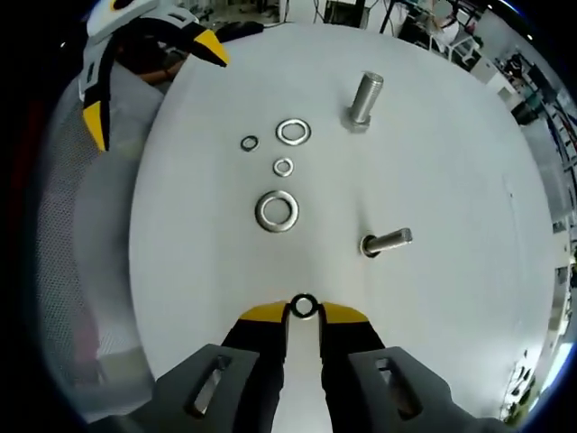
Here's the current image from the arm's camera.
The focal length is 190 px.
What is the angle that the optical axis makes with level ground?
75 deg.
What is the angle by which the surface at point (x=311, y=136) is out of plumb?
90 deg.
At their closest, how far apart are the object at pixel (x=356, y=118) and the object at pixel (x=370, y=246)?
10 cm.
